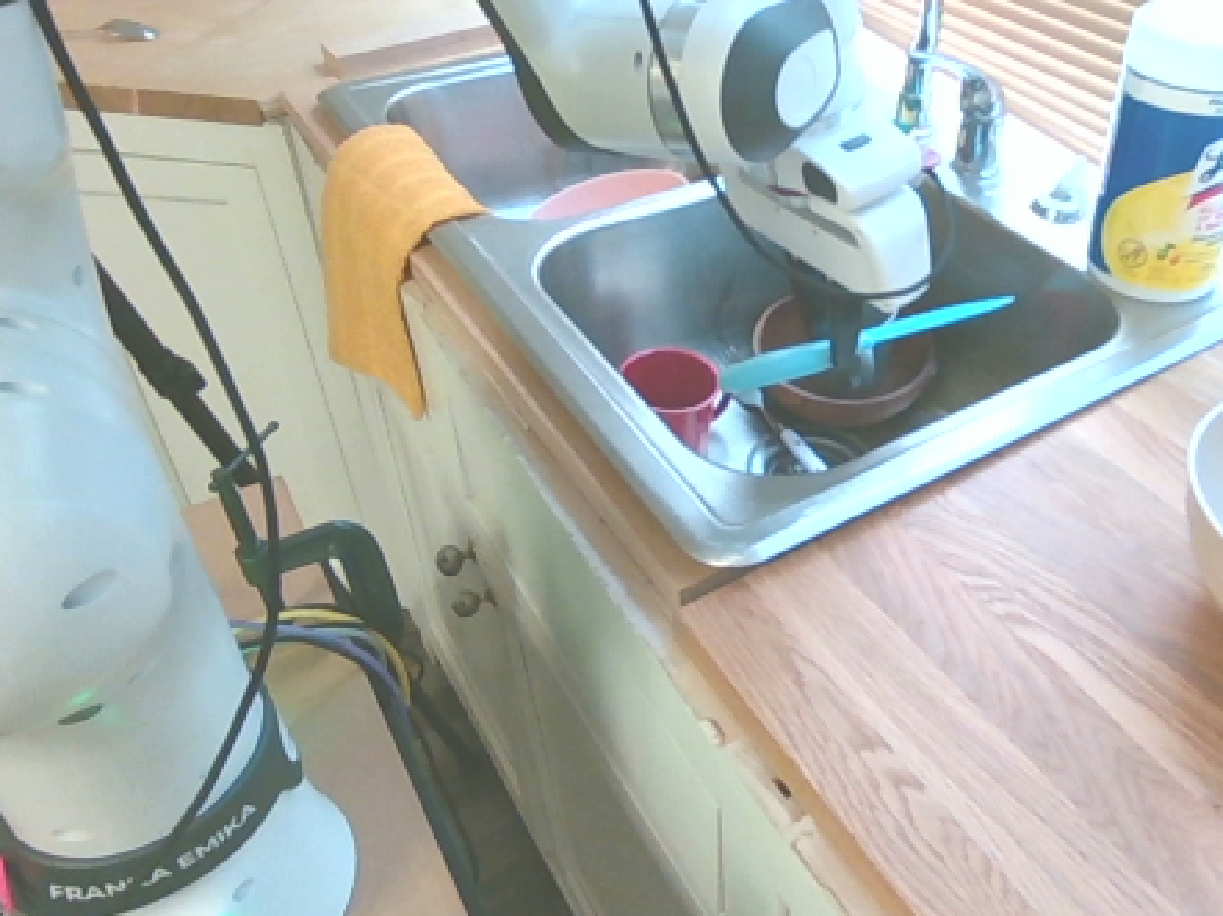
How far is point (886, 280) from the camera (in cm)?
69.9
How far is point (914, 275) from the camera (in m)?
0.709
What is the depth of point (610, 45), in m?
0.612
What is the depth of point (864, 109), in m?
0.705
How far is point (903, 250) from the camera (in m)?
0.696
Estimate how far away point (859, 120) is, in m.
0.700
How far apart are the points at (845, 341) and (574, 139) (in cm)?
26.9
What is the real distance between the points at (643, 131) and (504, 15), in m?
0.096
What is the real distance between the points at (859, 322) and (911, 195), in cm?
14.5
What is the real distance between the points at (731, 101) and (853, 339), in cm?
28.7
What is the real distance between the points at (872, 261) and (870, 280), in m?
0.027
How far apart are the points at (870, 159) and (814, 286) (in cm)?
15.2
